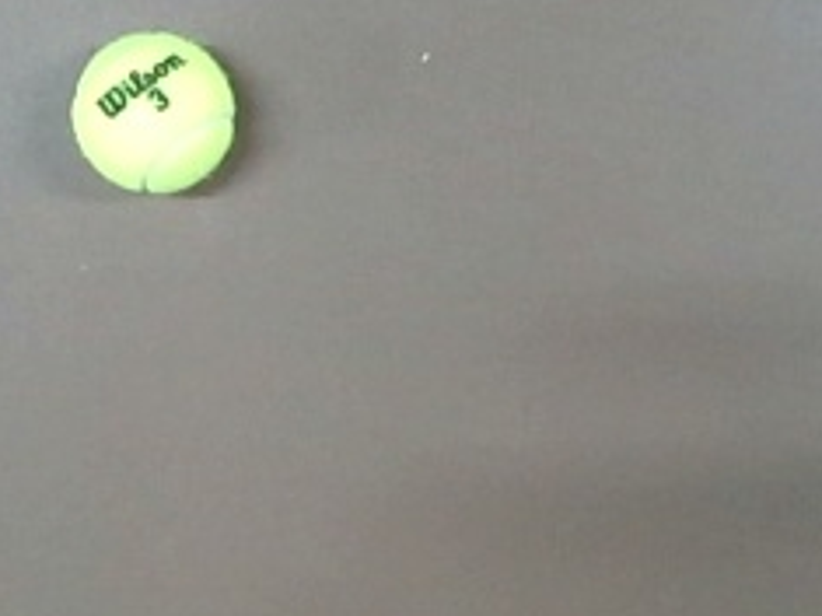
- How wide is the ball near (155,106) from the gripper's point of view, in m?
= 0.065
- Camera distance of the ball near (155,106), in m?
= 0.557
